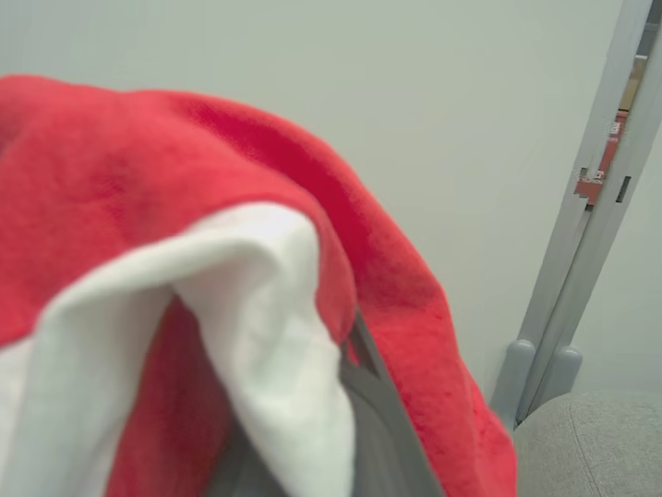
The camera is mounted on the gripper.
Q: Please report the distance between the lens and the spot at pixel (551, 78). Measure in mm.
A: About 578mm from the camera.
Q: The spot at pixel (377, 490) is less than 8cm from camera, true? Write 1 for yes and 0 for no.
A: 1
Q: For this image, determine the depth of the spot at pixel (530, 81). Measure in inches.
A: Somewhere near 22.9in.
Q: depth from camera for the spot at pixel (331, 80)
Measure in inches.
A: It's 24.3in away.
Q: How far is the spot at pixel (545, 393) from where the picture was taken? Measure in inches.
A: That's 28.0in.
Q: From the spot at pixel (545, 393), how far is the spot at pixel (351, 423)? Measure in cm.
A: Close to 75.0cm.
